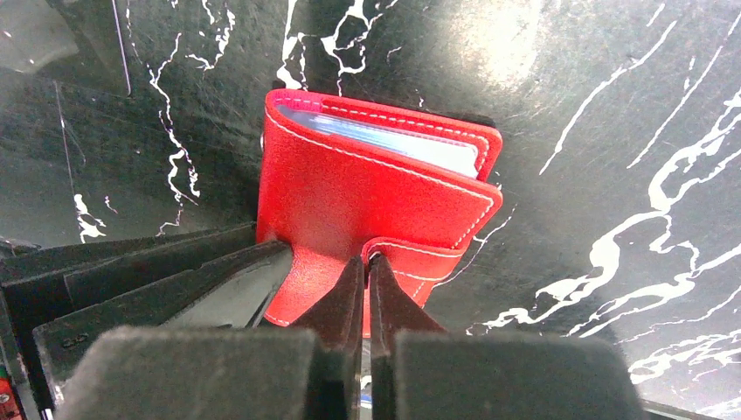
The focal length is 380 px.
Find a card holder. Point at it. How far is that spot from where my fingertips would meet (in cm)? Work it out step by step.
Where the fingertips would meet: at (366, 262), depth: about 14.9 cm
Card holder: at (356, 199), depth: about 12.8 cm
Ahead = object depth - fingertip depth = 12.8 - 14.9 = -2.1 cm
Right of the fingertips: about -0.3 cm
Down from the fingertips: about -2.4 cm
Straight-line distance = sqrt(ahead^2 + right^2 + down^2) = sqrt((-2.1)^2 + (-0.3)^2 + (-2.4)^2) = 3.2 cm
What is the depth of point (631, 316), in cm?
19.6
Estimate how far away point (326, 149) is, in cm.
11.5
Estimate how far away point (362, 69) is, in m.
0.111
